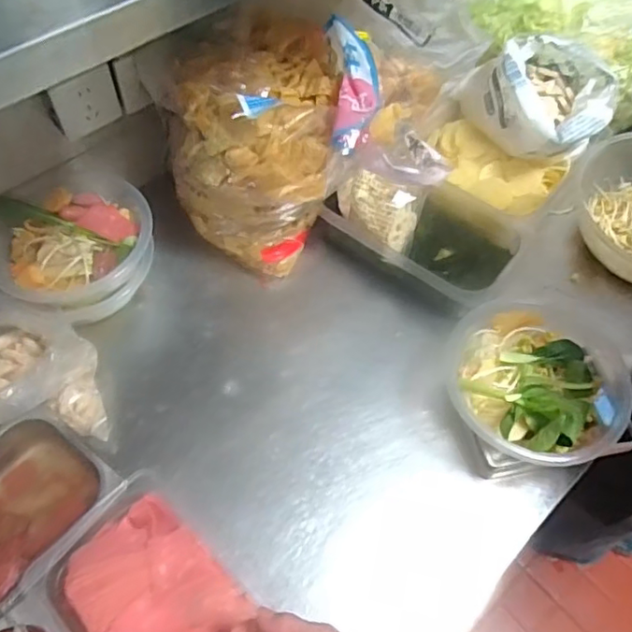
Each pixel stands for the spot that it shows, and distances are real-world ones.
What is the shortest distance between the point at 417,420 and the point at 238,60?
553mm

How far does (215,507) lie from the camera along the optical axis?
73.2cm

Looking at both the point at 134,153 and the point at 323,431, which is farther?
the point at 134,153

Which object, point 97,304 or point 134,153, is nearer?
point 97,304

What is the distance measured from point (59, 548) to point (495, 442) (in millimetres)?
506

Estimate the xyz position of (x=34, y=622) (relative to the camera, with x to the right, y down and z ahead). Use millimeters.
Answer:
(-292, 317, 612)

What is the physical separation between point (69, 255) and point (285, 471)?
0.418 metres

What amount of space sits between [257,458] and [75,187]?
48.0cm

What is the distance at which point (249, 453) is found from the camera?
77.1cm

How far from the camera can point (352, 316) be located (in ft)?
2.952

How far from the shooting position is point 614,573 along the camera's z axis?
4.783 ft

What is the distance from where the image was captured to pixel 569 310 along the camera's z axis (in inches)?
35.59

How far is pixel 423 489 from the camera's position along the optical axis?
763 mm

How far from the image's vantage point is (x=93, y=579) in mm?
618

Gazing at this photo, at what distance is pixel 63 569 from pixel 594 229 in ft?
2.866

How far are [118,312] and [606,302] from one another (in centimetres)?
75.3

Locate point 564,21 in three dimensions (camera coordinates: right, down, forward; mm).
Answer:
(400, -476, 936)

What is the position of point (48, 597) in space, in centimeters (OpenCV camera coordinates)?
(-28.0, 29.4, 61.7)

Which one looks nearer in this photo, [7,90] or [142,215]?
[7,90]

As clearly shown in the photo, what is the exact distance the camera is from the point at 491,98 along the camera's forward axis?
933 mm

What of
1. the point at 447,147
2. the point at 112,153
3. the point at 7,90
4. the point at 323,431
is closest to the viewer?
the point at 7,90

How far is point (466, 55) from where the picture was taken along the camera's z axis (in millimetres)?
833

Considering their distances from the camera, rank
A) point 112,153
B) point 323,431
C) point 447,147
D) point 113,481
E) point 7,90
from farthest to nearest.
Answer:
point 447,147 > point 112,153 > point 323,431 > point 113,481 > point 7,90
